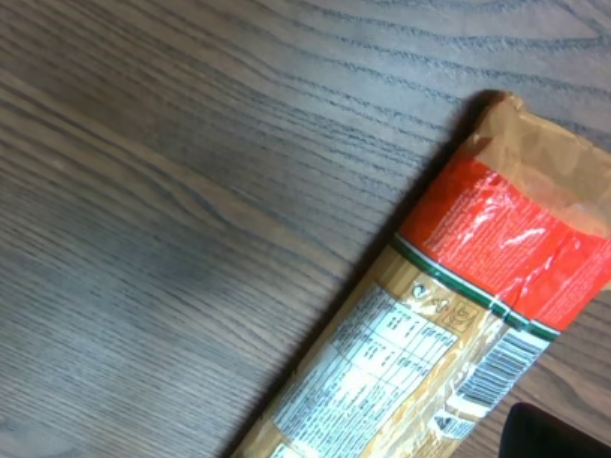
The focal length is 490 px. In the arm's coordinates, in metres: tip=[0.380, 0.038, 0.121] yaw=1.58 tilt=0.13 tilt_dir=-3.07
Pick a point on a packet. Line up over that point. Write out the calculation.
Packet: at (538, 226)
Where the gripper would land: (235, 240)
Offset right in the picture: about 0.112 m
Offset up in the picture: about 0.017 m
Picture right, in the arm's axes = (cos(yaw), sin(yaw)) = (cos(1.58), sin(1.58)) = (-0.009, 1.000)
Picture up, in the arm's axes = (-sin(yaw), cos(yaw)) = (-1.000, -0.009)
Move = offset right * picture right + offset up * picture up = 0.112 * (-0.009, 1.000) + 0.017 * (-1.000, -0.009) = (-0.018, 0.112) m
Target = tip + move = (0.380, 0.038) + (-0.018, 0.112) = (0.362, 0.150) m
Distance to move = sqrt((-0.018)^2 + 0.112^2) = 0.113 m
Lined up before moving (within 0.02 m)? 0.113 >= 0.02, so no
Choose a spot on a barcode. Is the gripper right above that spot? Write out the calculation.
Barcode: at (518, 349)
Where the gripper would land: (235, 240)
Offset right in the picture: about 0.118 m
Offset up in the picture: about -0.036 m
Picture right, in the arm's axes = (cos(yaw), sin(yaw)) = (cos(1.58), sin(1.58)) = (-0.009, 1.000)
Picture up, in the arm's axes = (-sin(yaw), cos(yaw)) = (-1.000, -0.009)
Move = offset right * picture right + offset up * picture up = 0.118 * (-0.009, 1.000) + (-0.036) * (-1.000, -0.009) = (0.035, 0.118) m
Target = tip + move = (0.380, 0.038) + (0.035, 0.118) = (0.415, 0.156) m
Distance to move = sqrt(0.035^2 + 0.118^2) = 0.123 m
Lined up (within 0.02 m)? 0.123 >= 0.02, so no
